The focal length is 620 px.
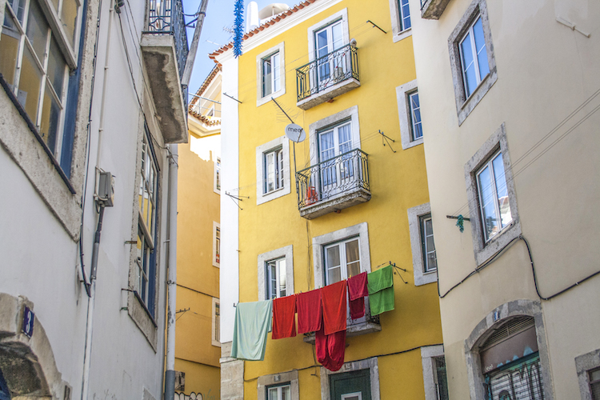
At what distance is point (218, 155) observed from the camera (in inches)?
955

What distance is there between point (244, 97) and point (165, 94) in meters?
9.58

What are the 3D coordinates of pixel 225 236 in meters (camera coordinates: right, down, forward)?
(-2.21, 1.08, 18.23)

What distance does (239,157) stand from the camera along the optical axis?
18828 millimetres

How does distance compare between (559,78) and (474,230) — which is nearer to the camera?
(559,78)

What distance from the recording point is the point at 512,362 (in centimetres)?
884

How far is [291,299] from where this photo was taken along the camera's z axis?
1477cm

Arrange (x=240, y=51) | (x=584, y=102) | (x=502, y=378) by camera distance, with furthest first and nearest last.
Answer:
(x=240, y=51) → (x=502, y=378) → (x=584, y=102)

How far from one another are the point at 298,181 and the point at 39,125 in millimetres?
12237

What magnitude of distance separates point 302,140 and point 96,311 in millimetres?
11576

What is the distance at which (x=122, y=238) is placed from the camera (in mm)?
7449

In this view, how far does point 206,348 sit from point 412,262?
29.2ft

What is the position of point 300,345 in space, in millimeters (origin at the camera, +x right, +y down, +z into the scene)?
(10, 3648, 15484)

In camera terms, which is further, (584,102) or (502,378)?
(502,378)

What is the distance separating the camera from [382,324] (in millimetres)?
14273

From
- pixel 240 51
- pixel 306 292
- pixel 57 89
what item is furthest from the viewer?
pixel 240 51

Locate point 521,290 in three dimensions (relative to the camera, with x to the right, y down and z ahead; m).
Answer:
(3.02, 1.24, 8.41)

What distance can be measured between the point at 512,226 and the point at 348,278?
6.59 metres

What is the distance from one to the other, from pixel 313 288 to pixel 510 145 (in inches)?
314

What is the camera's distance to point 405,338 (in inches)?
543

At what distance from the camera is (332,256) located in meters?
16.0

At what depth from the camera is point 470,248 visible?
10125mm

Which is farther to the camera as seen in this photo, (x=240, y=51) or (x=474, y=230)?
(x=240, y=51)
